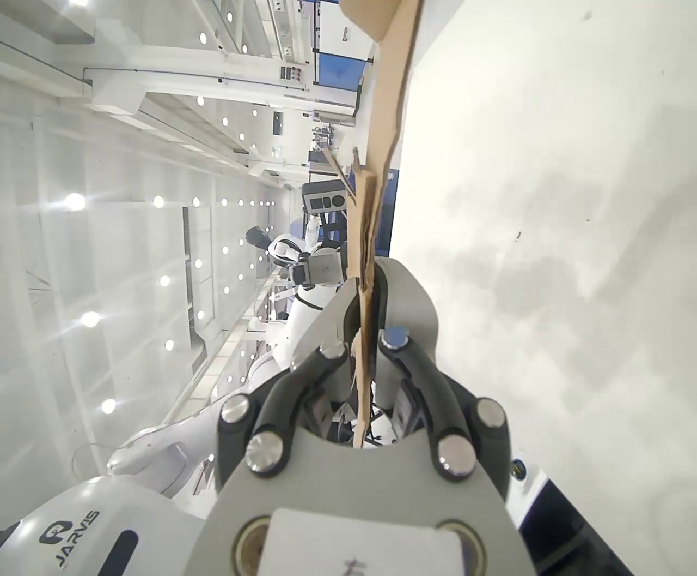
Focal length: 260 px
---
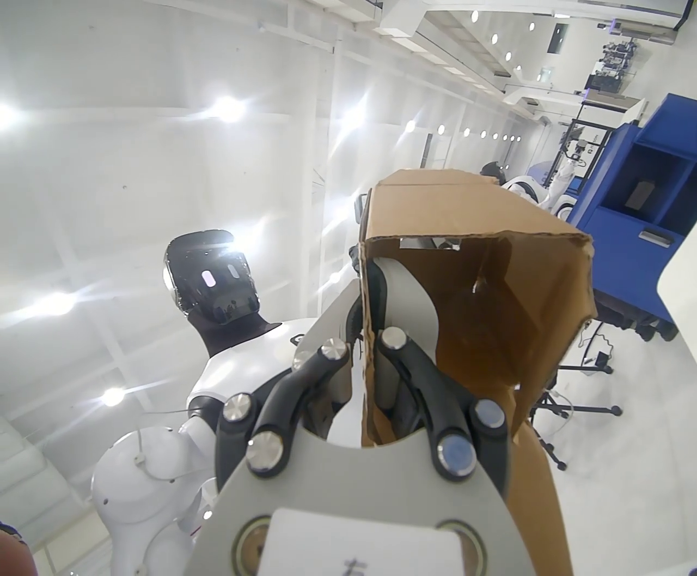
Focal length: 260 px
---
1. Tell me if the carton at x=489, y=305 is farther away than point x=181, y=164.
No
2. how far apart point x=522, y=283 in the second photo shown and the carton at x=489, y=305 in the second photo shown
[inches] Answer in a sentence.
The Euclidean distance from point x=522, y=283 in the second photo shown to the carton at x=489, y=305 in the second photo shown measures 1.4 inches.
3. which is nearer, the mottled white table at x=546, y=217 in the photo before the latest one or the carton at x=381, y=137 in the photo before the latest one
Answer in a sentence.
Checking the mottled white table at x=546, y=217 in the photo before the latest one against the carton at x=381, y=137 in the photo before the latest one, the one with less depth is the carton.
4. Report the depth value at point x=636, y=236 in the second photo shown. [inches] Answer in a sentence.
By my estimate, point x=636, y=236 in the second photo shown is 37.1 inches from the camera.
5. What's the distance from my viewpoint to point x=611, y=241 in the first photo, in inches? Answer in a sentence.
Seen from the camera, point x=611, y=241 in the first photo lies at a depth of 7.8 inches.
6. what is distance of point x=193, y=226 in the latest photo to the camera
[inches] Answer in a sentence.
The distance from the camera to point x=193, y=226 in the latest photo is 129.0 inches.
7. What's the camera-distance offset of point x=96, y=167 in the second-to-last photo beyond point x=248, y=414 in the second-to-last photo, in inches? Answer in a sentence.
With point x=248, y=414 in the second-to-last photo set to zero depth, point x=96, y=167 in the second-to-last photo sits at 124.3 inches.
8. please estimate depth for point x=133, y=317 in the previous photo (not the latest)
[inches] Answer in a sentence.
The camera sees point x=133, y=317 in the previous photo (not the latest) at a depth of 149.2 inches.
